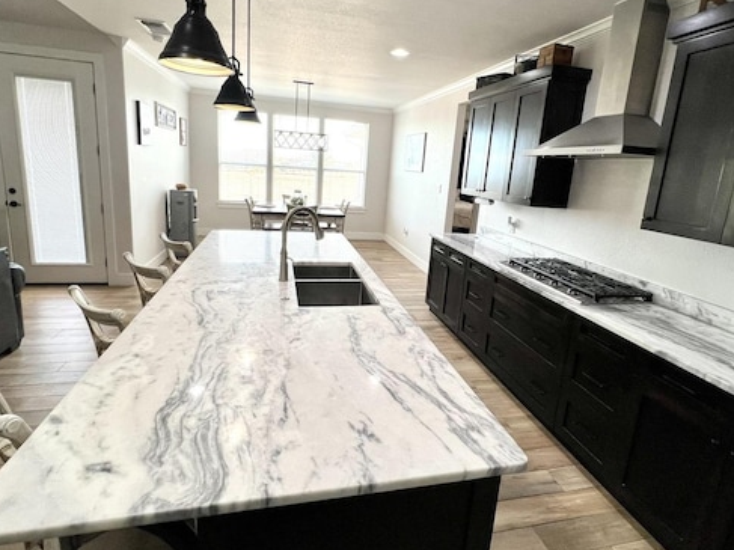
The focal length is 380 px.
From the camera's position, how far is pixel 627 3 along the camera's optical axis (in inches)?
83.0

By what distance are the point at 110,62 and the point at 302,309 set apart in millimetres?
3990

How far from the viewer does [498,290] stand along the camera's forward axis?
9.27ft

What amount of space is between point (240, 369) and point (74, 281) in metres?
4.41

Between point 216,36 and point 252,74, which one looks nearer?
point 216,36

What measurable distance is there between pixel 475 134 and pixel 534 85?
2.84 feet

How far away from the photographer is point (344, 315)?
165 centimetres

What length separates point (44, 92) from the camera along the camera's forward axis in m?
3.85

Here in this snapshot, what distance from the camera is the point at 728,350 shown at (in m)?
1.64

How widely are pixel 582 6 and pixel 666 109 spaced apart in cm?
101

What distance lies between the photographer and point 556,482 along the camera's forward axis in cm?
208

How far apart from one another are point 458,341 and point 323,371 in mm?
2556

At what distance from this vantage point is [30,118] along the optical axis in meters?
3.89

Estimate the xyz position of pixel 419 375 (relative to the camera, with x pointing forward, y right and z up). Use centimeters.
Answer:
(123, 17, -31)

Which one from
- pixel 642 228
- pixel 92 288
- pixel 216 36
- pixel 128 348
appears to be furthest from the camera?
pixel 92 288

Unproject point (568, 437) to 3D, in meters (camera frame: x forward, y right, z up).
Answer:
(2.23, 1.16, -0.91)

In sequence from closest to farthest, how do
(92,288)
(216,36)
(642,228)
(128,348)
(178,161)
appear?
(128,348), (216,36), (642,228), (92,288), (178,161)

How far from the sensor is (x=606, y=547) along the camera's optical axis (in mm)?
1746

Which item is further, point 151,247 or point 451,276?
point 151,247

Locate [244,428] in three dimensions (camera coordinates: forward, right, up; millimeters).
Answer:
(954, -291, -362)

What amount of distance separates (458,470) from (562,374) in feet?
5.48

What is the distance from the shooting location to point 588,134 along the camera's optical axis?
222 cm

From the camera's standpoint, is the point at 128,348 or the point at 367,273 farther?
the point at 367,273
